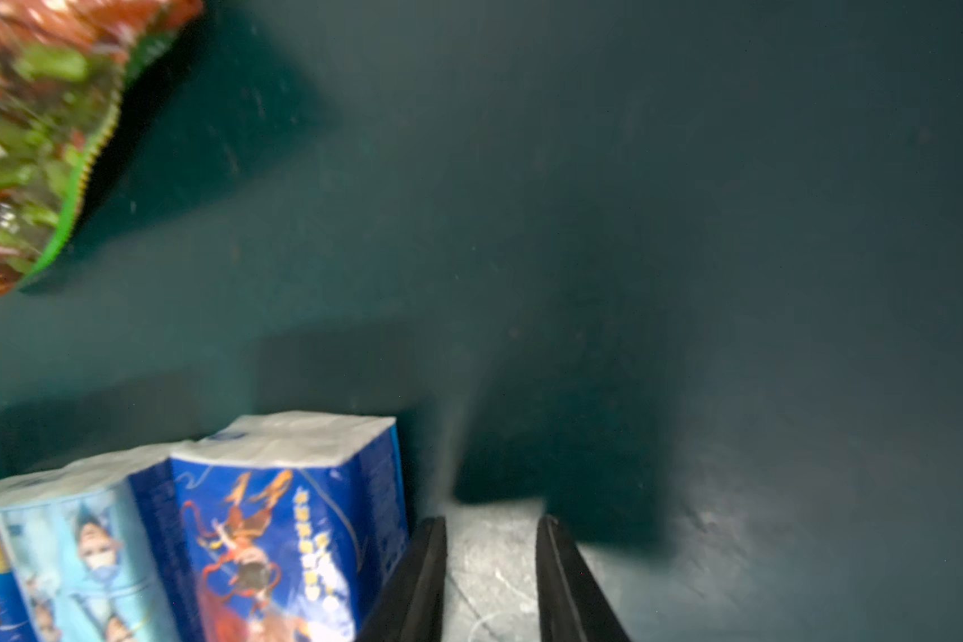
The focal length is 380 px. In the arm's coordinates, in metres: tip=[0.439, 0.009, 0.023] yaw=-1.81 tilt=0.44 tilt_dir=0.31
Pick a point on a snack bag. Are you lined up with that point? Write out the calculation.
Snack bag: at (33, 64)
Going straight down, the gripper lands at: (484, 528)
Gap right in the picture ≈ -0.096 m
Gap up in the picture ≈ 0.106 m
Picture right, in the arm's axes = (cos(yaw), sin(yaw)) = (cos(-1.81), sin(-1.81)) = (-0.237, -0.972)
Picture up, in the arm's axes = (-sin(yaw), cos(yaw)) = (0.972, -0.237)
Move = gap right × picture right + gap up × picture up = -0.096 × (-0.237, -0.972) + 0.106 × (0.972, -0.237) = (0.126, 0.068) m
New position = tip + move = (0.439, 0.009) + (0.126, 0.068) = (0.565, 0.077) m
Length of the move = √(0.126² + 0.068²) = 0.143 m
Lined up (within 0.02 m)? 0.143 ≥ 0.02, so no
